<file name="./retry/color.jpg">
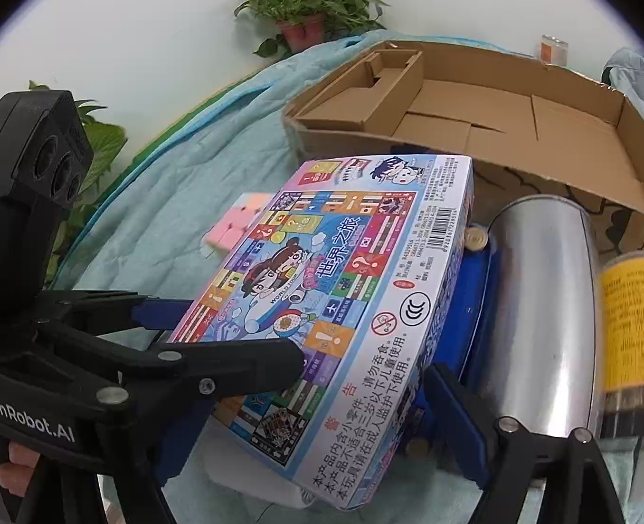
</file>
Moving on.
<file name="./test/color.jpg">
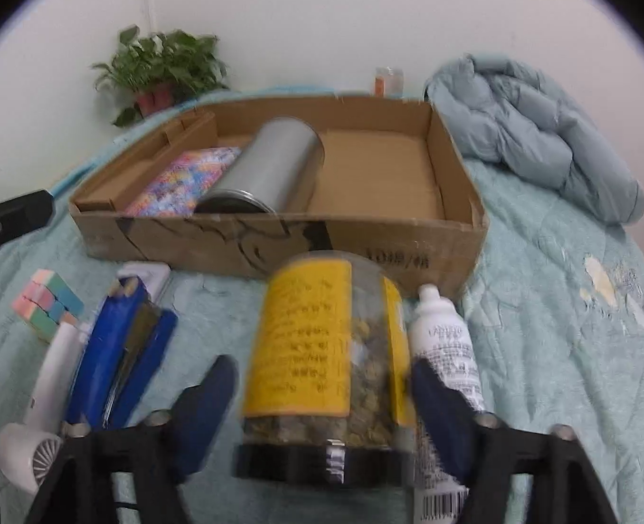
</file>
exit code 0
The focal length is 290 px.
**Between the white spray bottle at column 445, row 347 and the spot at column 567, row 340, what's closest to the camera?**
white spray bottle at column 445, row 347

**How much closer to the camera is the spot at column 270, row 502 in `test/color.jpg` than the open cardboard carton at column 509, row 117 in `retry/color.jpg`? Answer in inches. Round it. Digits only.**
7

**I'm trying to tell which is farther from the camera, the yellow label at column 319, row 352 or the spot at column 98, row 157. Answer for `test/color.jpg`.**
spot at column 98, row 157

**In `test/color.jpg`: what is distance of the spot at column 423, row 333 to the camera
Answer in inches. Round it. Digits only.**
6

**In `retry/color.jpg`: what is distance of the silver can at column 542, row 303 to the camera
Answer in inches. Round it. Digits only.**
4

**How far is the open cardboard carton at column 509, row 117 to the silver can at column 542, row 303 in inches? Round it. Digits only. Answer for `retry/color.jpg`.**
13

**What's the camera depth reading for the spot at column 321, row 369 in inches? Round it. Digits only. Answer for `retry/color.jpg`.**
4

